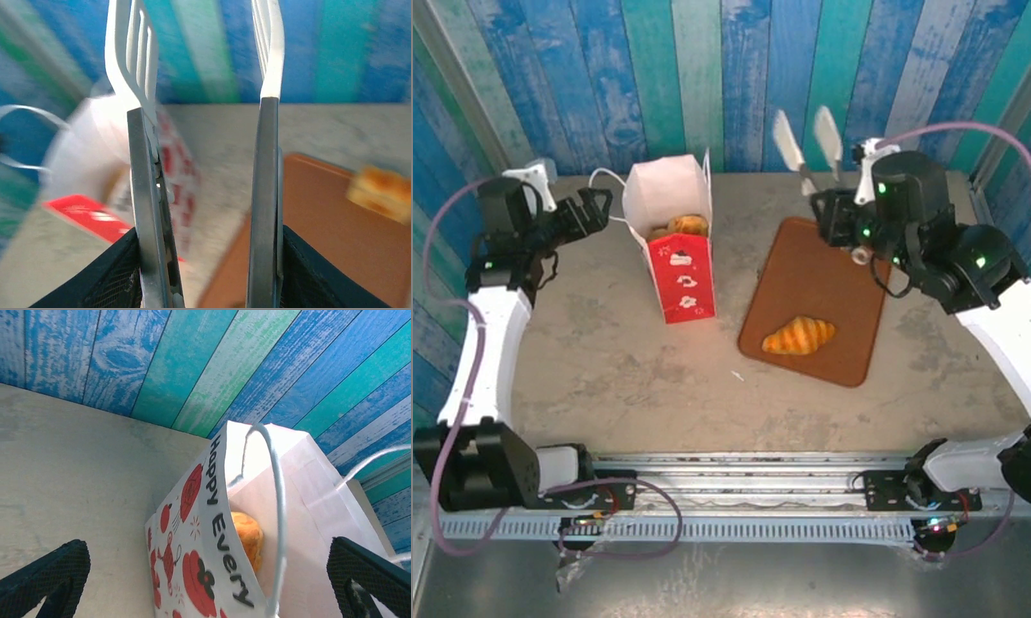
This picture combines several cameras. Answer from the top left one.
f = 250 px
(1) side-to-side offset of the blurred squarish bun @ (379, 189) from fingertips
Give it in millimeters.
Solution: About 272mm right, I think.
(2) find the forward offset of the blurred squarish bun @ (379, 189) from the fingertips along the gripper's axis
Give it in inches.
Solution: It's 10.2in.
